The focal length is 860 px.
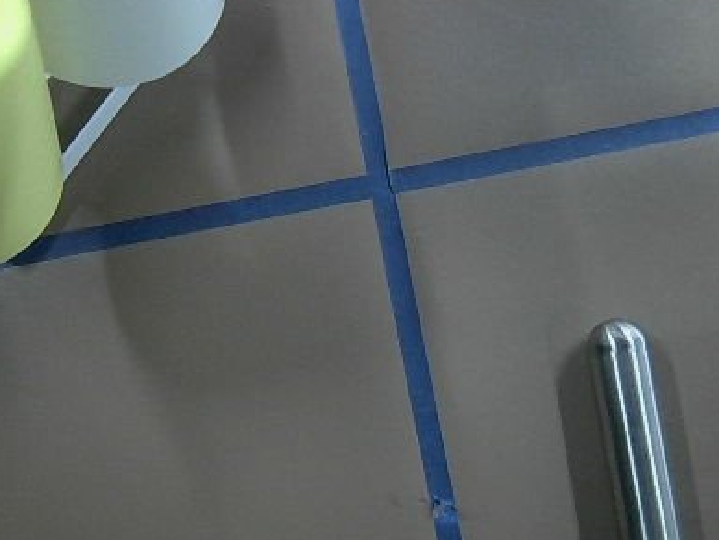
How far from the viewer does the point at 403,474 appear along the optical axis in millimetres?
342

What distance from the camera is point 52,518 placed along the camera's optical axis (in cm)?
34.2

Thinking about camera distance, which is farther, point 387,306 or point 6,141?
point 387,306

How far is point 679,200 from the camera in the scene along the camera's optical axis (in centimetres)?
34.7

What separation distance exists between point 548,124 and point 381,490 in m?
0.162

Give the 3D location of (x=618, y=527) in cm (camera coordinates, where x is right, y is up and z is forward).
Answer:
(10.2, -10.2, 33.3)

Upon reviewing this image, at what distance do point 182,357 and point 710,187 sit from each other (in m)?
0.223

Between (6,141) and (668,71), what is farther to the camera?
(668,71)

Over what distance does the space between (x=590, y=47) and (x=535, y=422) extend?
0.501 feet

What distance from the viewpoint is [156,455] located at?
0.343 m

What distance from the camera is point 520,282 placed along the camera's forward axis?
1.133 feet

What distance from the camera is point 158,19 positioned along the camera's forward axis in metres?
0.247

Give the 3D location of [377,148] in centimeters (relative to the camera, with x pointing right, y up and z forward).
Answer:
(0.7, 4.8, 34.9)

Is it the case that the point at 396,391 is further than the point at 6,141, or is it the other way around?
the point at 396,391

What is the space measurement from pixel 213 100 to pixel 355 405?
135 millimetres

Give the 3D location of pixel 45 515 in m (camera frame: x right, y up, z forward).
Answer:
(-0.126, -0.098, 0.342)

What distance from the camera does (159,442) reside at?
1.125 feet

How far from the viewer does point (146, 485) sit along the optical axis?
1.123 feet

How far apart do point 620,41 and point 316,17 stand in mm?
122

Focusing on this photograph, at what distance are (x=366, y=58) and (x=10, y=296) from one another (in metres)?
0.172

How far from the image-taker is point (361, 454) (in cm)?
34.2
